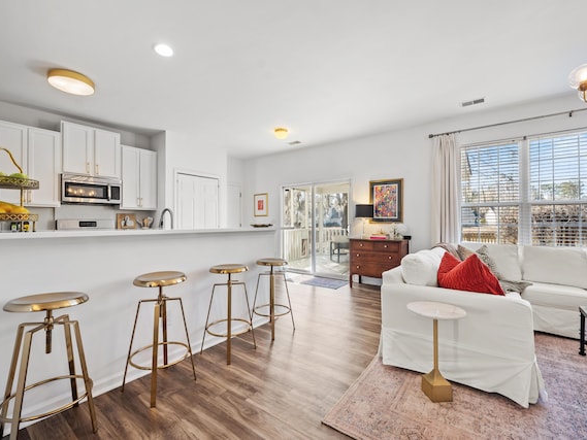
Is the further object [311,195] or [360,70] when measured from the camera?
[311,195]

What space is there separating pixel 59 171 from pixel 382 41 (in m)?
4.29

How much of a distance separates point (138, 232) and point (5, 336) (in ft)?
2.91

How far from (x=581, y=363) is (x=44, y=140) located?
6.18 m

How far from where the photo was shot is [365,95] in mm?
3471

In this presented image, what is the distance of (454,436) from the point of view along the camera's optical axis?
4.91 ft

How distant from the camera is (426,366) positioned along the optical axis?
2.09 m

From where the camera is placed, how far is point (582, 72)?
1837 mm

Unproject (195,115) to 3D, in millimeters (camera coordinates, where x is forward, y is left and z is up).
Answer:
(4130, 1453, 1543)

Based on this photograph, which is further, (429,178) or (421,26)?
(429,178)

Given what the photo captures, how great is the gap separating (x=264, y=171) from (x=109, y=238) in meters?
4.97

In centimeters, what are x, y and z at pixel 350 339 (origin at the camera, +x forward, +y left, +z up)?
(275, -55, -117)

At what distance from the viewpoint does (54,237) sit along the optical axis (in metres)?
1.64

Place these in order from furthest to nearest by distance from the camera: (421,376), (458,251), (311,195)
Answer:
1. (311,195)
2. (458,251)
3. (421,376)

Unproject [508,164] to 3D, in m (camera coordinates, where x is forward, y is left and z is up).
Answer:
(3.96, -3.01, 0.78)

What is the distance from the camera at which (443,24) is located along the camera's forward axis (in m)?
2.22

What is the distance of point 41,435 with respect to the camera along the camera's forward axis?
150 cm

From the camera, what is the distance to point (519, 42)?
2466 millimetres

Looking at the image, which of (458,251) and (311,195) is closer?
(458,251)

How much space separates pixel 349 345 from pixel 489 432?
1.22m

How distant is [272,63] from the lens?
276cm

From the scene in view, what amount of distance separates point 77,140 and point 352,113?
395 centimetres

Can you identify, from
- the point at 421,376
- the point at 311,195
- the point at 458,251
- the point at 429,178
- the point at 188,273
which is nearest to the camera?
the point at 421,376
